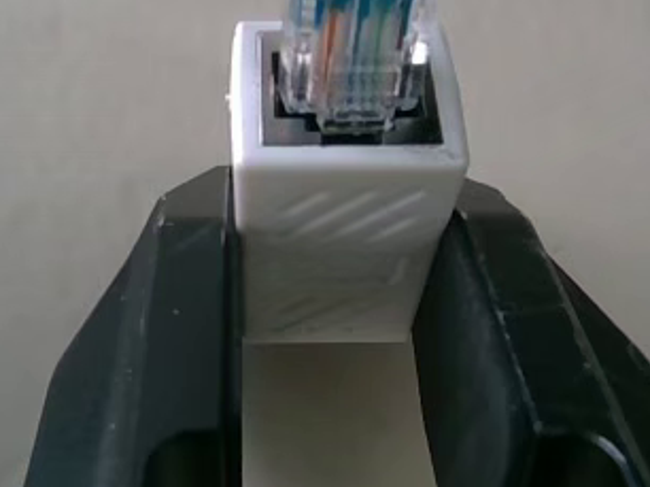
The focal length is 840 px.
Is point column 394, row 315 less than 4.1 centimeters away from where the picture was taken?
no
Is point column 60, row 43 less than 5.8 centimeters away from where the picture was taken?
no
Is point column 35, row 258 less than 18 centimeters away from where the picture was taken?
yes
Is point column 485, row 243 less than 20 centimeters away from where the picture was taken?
yes
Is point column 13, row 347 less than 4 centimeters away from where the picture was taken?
no
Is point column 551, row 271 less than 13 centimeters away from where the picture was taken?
yes
